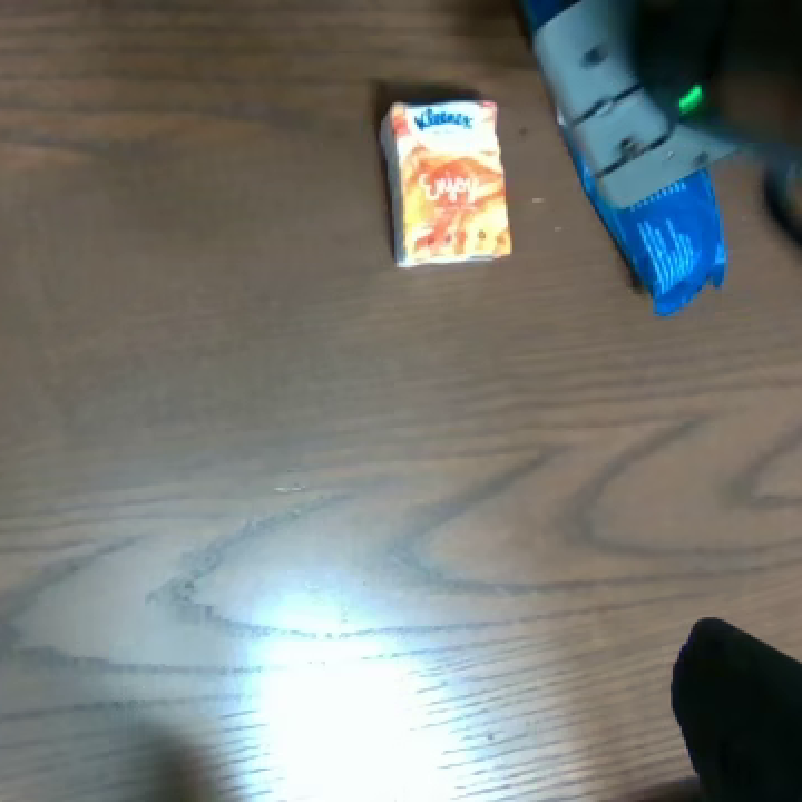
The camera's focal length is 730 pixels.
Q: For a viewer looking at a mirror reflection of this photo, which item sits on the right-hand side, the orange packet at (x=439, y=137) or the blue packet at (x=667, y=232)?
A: the orange packet
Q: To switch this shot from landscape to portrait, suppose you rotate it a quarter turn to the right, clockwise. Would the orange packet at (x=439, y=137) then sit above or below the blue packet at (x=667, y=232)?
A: above
